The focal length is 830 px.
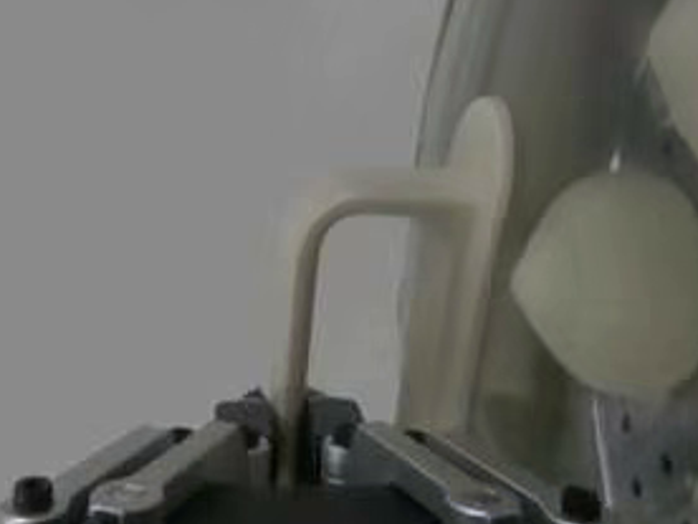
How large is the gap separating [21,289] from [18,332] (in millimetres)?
27

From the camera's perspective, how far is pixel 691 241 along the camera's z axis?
0.259 meters

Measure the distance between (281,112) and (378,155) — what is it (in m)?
0.061

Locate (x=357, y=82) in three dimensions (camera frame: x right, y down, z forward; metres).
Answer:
(0.004, -0.103, 0.472)

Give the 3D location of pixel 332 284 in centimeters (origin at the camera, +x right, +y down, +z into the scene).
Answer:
(-1.1, 1.3, 50.9)

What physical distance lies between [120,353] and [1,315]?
0.238 ft

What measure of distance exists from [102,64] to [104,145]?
4.5 centimetres

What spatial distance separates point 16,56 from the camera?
42.2 centimetres

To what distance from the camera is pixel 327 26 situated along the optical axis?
0.460 meters

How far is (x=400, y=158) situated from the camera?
48.7 centimetres

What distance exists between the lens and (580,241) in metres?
0.263

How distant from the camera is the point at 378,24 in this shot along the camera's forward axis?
46.6cm

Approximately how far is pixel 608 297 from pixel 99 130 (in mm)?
295

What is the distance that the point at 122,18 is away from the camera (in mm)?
429

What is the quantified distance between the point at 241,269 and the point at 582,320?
0.255 meters

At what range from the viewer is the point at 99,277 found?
47.3 cm

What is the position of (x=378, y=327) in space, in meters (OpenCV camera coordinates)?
(0.016, 0.039, 0.519)

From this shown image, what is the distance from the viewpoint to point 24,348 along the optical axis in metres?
0.476
